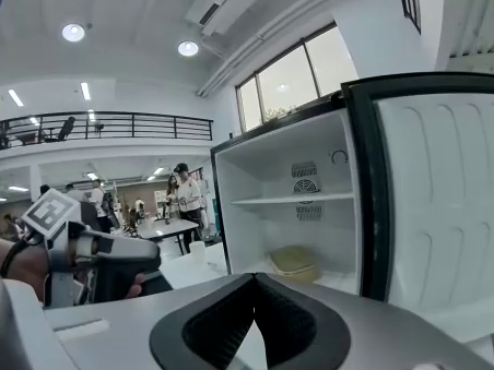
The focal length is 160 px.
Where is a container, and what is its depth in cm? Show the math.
Pixel: (295, 263)
Edge pixels: (272, 264), (317, 264)
Apparent size = 317 - 272 = 45 px
Physical size ≈ 12.6 cm
Depth = focal length * physical size / apparent size = 160 * 12.6 / 45 = 44.8 cm
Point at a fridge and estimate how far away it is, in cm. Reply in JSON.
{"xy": [302, 175], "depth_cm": 52.1}
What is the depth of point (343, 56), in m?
2.358
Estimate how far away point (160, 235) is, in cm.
157.3
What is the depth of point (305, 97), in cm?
318.1
